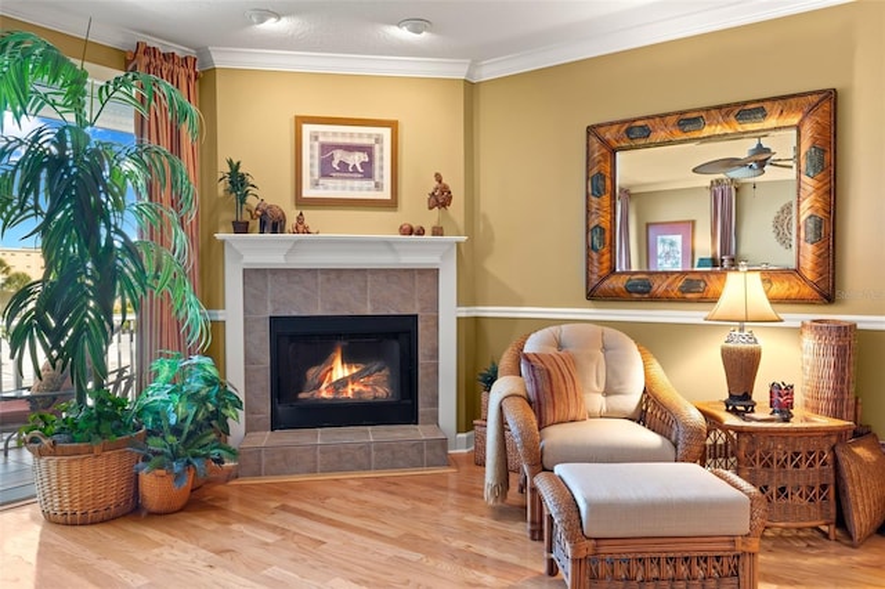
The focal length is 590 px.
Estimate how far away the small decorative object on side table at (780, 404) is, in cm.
284.6
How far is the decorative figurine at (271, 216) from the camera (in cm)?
372.1
